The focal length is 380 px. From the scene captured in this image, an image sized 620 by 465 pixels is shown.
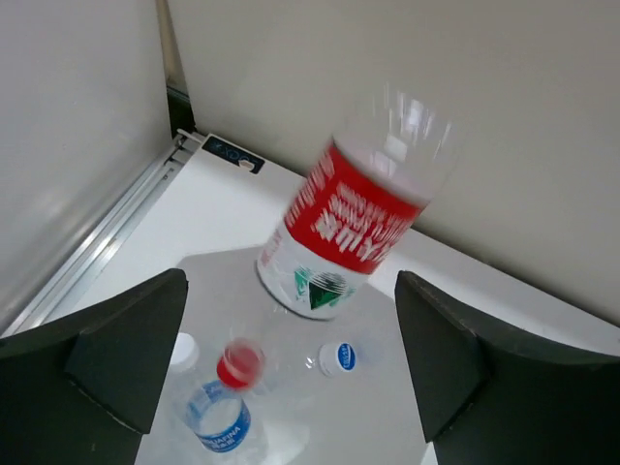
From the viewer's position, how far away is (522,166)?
45.8 cm

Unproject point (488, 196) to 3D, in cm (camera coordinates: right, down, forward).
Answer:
(25.7, -5.5, 52.4)

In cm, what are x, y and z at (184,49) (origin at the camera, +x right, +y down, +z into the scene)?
(-16.9, -26.7, 54.0)

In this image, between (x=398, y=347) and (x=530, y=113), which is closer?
(x=530, y=113)

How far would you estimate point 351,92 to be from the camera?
0.480 meters

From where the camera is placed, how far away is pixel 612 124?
0.369m

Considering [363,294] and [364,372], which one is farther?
[363,294]

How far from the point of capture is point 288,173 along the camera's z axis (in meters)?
0.663

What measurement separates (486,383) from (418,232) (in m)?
0.598

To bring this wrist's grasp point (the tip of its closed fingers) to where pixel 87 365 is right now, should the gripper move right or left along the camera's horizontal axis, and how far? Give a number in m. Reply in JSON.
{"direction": "left", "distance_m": 0.043}

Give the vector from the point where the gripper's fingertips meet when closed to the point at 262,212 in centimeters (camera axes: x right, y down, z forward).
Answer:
(-6.1, -5.5, 47.2)

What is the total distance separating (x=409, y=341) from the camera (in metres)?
0.130

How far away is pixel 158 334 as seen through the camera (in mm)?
124

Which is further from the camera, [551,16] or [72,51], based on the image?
[72,51]

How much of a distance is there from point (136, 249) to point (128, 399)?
1.645 feet

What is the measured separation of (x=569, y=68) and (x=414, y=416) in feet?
1.459

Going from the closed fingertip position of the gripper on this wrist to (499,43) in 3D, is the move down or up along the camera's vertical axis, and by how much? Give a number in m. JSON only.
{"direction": "up", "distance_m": 0.198}

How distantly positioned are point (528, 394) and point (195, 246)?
556 mm

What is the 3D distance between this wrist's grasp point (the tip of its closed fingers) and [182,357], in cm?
21.2

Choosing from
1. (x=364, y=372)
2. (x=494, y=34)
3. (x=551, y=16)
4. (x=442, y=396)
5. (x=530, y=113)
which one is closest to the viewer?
(x=442, y=396)

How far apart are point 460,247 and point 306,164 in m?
0.301

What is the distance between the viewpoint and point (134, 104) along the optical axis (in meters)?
0.539

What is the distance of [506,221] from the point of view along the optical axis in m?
0.550

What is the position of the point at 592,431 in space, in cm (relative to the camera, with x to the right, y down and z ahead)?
(4.0, 2.7, 5.2)

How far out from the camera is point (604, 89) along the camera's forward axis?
1.136ft

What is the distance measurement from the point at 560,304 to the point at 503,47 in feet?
1.532

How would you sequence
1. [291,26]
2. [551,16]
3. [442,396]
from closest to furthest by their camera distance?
[442,396] < [551,16] < [291,26]
